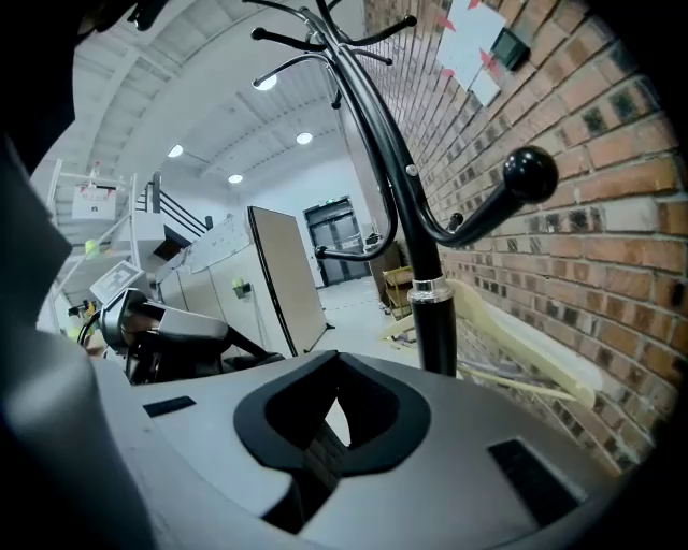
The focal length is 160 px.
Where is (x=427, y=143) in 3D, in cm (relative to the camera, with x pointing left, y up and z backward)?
(-44.2, 68.4, -66.7)

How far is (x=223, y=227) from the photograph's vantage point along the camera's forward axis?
60.05 inches

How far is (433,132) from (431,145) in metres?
0.076

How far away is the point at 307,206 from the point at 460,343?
5762mm

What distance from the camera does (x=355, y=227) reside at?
552.3 centimetres

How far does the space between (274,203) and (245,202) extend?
145.6 centimetres

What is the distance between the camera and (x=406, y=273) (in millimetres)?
1454

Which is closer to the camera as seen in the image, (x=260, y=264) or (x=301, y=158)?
(x=260, y=264)

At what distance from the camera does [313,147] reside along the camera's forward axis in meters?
5.028

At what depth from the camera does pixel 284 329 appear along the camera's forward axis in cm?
154.1

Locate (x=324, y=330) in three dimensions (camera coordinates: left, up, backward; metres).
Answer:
(0.272, -0.816, -2.224)

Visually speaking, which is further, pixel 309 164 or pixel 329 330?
pixel 309 164

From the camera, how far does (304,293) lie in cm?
204.3

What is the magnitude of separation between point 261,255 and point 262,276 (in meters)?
0.212

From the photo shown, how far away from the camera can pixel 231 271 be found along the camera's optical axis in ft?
5.181

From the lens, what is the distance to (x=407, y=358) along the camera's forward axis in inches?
52.53
